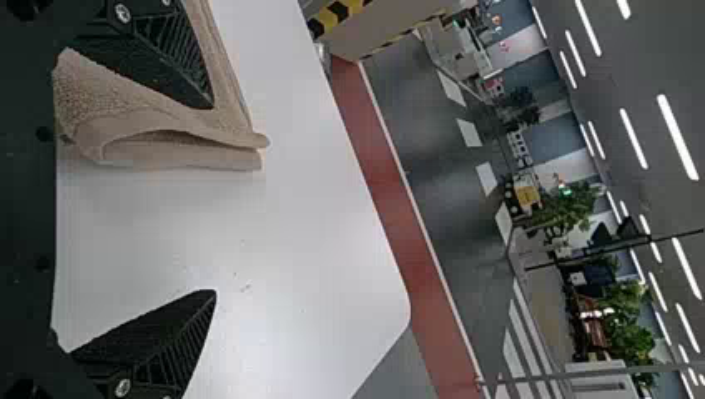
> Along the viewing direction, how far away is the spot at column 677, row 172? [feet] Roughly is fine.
18 ft from the camera.
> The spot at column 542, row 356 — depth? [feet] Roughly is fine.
The camera is 18 ft from the spot at column 542, row 356.
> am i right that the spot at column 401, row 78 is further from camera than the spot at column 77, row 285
yes
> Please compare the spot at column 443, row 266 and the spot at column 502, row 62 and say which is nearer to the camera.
The spot at column 443, row 266 is closest.
